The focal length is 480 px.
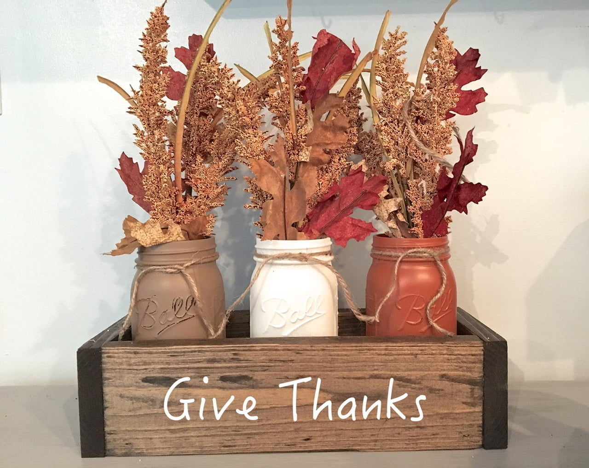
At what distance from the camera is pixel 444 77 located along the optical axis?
20.5 inches

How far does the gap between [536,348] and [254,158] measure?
1.75 ft

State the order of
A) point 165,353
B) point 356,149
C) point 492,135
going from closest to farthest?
point 165,353, point 356,149, point 492,135

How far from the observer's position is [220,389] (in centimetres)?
48

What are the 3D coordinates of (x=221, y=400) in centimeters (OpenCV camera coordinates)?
(-7, 17, 48)

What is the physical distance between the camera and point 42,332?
75cm

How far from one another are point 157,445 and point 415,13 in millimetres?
666

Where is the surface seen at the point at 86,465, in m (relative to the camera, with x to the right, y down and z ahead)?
(-0.20, 0.23, 0.47)

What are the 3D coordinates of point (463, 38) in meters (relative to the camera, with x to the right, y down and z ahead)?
(0.25, -0.29, 0.72)

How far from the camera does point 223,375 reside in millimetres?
481

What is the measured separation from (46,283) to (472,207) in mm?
664

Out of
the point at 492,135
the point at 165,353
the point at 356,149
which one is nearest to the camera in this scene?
the point at 165,353

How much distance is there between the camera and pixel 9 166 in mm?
737

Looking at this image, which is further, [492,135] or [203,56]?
[492,135]

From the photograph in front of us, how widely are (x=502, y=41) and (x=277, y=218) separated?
18.2 inches

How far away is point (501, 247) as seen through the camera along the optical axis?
74 cm

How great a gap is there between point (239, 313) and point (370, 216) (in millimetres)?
241

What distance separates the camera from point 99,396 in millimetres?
482

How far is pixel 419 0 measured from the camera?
2.34 ft

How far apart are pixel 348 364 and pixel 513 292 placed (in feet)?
1.26

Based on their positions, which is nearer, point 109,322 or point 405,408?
point 405,408

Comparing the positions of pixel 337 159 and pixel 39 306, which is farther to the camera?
pixel 39 306

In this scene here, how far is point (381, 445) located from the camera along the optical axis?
49cm
